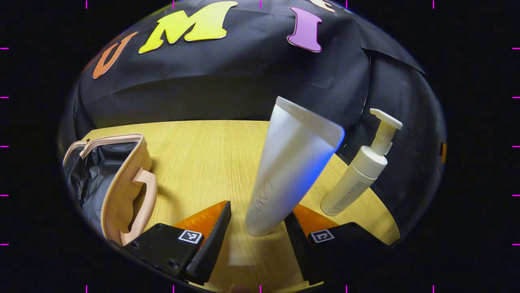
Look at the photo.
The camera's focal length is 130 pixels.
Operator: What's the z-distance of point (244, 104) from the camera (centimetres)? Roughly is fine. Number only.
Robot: 41
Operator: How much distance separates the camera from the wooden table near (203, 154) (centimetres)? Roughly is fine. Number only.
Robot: 24
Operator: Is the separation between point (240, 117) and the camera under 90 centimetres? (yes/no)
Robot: Yes
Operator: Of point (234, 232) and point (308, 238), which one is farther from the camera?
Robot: point (234, 232)
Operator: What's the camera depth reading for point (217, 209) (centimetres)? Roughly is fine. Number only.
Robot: 11
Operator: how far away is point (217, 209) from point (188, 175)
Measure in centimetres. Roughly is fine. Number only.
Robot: 11
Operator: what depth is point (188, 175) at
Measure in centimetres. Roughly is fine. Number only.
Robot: 19
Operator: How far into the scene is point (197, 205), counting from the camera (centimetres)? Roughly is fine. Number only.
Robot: 14
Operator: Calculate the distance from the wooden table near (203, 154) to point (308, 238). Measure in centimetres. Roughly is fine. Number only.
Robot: 24
